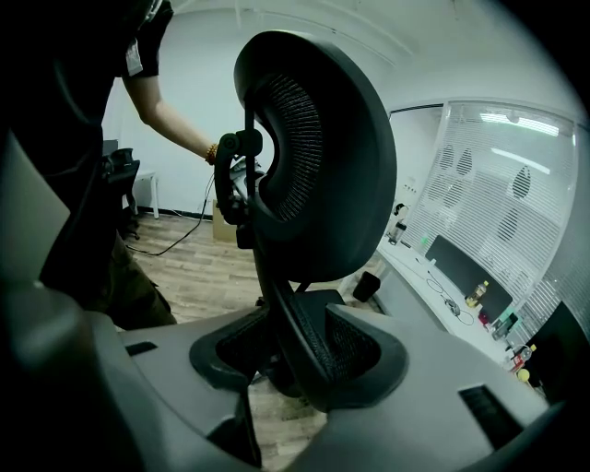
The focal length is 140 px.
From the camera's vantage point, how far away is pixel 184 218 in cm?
187.6

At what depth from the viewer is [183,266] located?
3.872ft

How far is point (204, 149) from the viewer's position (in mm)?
316

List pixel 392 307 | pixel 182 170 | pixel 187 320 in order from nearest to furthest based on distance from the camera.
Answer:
pixel 187 320, pixel 392 307, pixel 182 170

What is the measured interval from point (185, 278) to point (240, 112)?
2107mm

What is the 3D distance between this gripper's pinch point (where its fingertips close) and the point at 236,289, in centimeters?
128.6

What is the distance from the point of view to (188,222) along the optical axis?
1.838 metres

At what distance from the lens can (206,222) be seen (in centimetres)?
196.2

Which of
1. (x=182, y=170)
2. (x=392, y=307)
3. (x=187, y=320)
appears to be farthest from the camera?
(x=182, y=170)

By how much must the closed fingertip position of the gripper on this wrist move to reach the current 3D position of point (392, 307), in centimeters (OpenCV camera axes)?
(104.7, 72.8, 115.0)

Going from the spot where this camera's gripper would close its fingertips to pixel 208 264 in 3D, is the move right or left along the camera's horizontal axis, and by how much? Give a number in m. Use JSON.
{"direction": "left", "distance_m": 0.937}

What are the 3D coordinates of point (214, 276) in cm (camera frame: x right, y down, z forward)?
(-81.4, 39.2, 122.3)

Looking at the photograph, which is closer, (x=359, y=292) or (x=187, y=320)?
(x=187, y=320)

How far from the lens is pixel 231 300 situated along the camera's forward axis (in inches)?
42.30

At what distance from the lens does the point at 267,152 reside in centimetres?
176.5

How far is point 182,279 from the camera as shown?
1055 mm

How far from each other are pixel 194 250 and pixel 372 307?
85.91 inches

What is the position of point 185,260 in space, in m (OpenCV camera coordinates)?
(-1.203, 0.261, 1.258)

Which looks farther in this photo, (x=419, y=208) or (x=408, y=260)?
(x=419, y=208)

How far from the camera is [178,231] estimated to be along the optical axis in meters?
1.602

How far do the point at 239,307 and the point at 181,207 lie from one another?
1.948 m

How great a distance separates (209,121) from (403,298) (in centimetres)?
319.2

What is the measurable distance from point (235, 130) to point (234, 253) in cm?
165.1

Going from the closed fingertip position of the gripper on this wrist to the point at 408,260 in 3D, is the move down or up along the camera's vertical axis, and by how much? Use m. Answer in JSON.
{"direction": "down", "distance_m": 0.130}

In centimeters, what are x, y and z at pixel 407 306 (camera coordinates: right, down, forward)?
(111.2, 70.8, 109.6)

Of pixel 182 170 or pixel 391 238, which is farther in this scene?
pixel 182 170

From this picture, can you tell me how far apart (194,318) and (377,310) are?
5.859 feet
